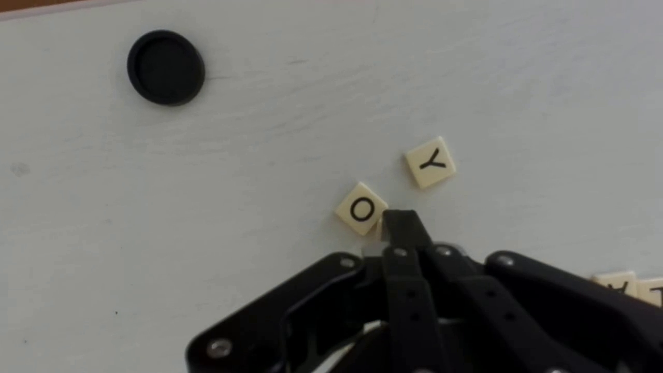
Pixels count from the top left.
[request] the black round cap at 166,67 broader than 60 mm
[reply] No
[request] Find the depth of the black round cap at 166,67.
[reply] 168 mm
